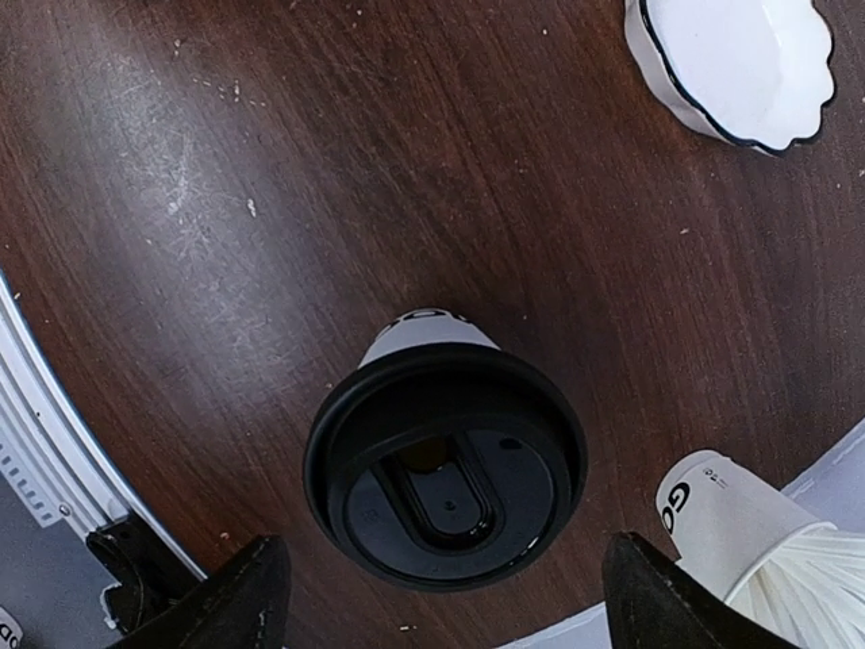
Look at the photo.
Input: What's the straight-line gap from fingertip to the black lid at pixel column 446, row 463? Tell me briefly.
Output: My estimate: 3.3 cm.
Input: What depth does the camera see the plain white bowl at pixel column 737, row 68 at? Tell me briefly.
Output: The camera is 19.7 cm from the plain white bowl at pixel column 737, row 68.
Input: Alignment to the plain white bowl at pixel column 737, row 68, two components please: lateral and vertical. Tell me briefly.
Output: Move the gripper 16.9 cm to the right and 14.1 cm up.
